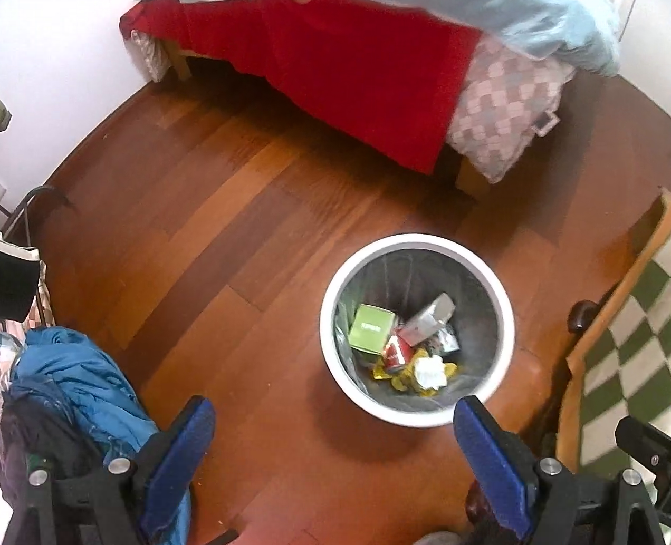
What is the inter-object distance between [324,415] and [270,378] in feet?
0.421

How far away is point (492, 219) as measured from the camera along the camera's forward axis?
72.2 centimetres

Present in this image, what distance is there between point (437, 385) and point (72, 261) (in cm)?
107.2

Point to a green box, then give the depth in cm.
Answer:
(371, 328), 46.3 cm

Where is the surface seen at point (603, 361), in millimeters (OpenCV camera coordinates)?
(428, 127, 367)

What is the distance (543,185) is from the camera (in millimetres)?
767

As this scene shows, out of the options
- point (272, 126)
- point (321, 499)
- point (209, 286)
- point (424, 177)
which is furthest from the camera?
point (272, 126)

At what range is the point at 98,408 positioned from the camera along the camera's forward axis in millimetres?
428

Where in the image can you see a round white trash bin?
(501, 350)

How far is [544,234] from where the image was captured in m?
0.699

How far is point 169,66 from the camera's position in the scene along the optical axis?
1087 mm

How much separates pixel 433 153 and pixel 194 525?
3.038 feet

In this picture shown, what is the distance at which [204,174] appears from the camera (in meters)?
0.855

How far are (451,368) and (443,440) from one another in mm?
176

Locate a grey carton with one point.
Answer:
[428,319]

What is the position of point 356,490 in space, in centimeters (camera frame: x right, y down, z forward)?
(4.0, 39.8, 49.3)

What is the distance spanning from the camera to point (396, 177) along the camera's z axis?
0.791m

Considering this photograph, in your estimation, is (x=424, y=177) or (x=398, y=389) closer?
(x=398, y=389)

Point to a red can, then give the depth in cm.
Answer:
(395,353), 52.2 cm

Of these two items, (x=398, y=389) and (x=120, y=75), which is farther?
(x=120, y=75)

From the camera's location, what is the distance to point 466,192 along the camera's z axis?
2.468 ft
